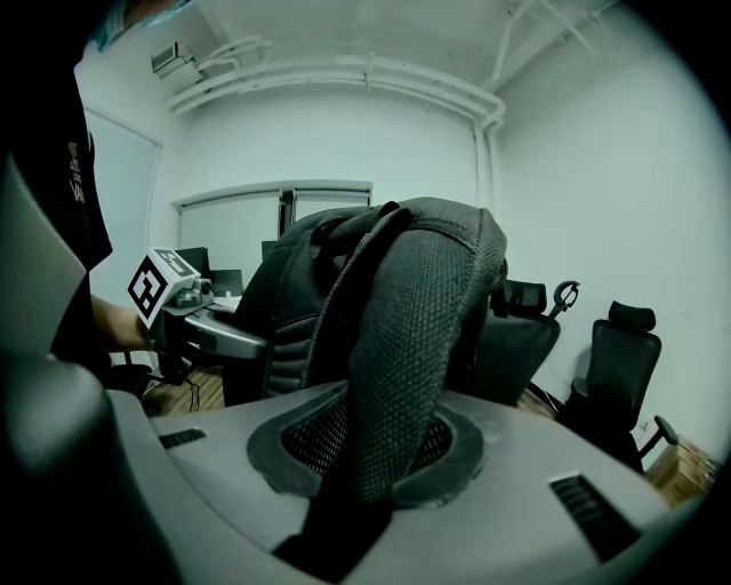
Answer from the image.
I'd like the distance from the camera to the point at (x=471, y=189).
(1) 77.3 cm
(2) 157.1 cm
2
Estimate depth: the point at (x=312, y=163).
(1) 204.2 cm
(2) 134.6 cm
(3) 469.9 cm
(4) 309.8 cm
2
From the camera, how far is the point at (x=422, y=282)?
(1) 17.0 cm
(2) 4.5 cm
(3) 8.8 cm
3
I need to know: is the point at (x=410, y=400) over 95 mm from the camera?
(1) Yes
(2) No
2
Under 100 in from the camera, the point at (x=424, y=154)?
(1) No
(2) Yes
2
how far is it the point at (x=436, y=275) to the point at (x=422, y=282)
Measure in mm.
9 mm
